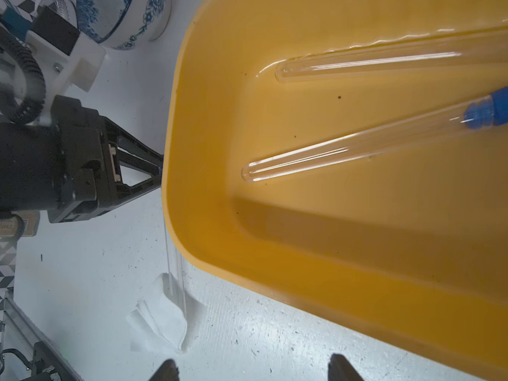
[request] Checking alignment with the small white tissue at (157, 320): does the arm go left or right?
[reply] Left
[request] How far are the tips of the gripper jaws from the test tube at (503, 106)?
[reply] 170mm
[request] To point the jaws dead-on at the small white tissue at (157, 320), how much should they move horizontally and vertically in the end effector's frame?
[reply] 86mm left, then 118mm down
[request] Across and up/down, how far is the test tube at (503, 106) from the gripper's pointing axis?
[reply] 129mm right, then 82mm up
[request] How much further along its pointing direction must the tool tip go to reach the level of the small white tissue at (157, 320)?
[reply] 139mm
